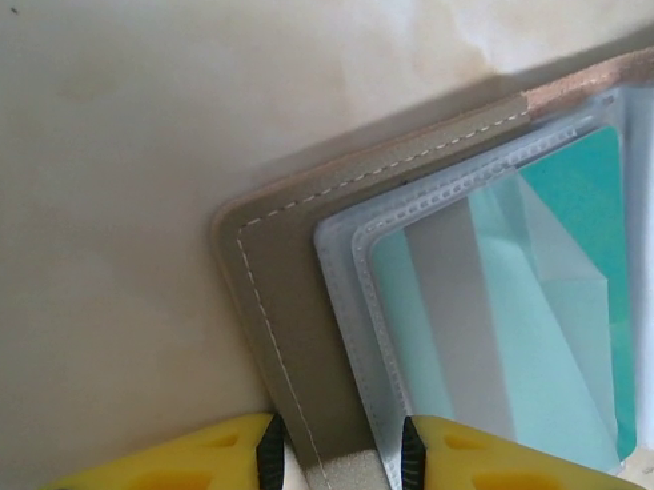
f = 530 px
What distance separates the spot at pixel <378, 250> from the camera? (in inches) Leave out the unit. 3.2
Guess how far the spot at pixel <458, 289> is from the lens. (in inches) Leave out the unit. 3.6
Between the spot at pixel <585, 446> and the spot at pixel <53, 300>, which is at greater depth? spot at pixel <585, 446>
